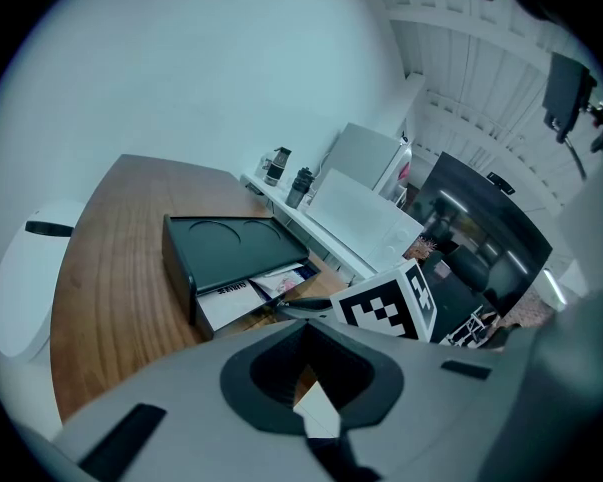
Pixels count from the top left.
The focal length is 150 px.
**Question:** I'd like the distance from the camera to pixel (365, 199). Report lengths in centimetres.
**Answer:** 55.5 centimetres

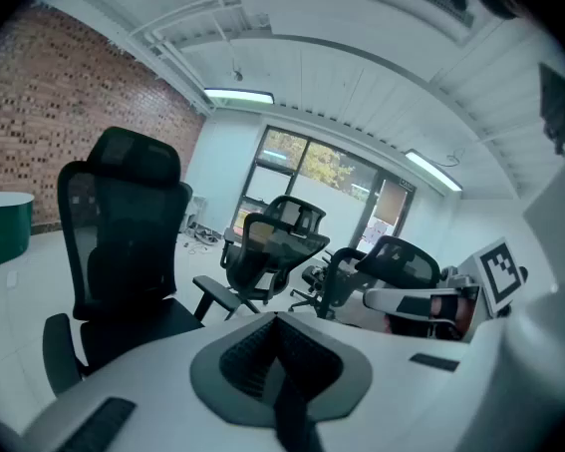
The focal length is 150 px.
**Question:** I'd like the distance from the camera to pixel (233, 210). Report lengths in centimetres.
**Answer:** 289.9 centimetres

